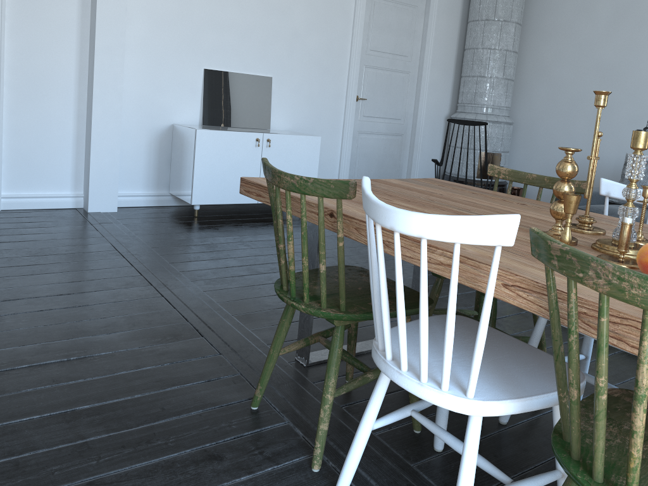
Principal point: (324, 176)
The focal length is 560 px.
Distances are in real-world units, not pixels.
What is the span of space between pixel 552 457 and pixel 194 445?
3.56ft

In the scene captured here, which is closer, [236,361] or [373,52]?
[236,361]

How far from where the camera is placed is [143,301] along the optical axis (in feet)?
8.77

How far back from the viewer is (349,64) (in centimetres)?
584

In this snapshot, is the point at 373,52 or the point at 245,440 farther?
the point at 373,52

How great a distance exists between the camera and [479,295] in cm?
234

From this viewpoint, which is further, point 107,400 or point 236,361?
point 236,361

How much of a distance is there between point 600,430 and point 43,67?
442 centimetres

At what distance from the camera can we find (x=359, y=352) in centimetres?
231

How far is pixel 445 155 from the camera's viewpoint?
6.89m

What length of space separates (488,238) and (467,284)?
0.60 ft

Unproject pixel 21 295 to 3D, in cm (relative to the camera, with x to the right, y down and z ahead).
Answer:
(-142, 55, 260)

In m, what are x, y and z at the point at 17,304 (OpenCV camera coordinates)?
(-1.38, 0.57, 2.50)

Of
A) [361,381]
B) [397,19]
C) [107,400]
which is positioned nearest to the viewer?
[361,381]

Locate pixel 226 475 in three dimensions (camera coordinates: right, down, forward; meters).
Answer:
(-0.26, 0.80, 1.50)

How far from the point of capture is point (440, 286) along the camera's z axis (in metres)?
2.16

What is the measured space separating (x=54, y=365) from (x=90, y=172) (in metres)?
2.63

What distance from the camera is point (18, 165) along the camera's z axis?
4259mm

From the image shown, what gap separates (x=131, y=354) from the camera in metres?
2.13

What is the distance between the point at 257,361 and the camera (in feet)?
7.07

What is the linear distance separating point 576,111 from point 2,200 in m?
5.53

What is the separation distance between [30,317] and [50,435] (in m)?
0.92

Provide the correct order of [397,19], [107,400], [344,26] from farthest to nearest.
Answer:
[397,19] → [344,26] → [107,400]
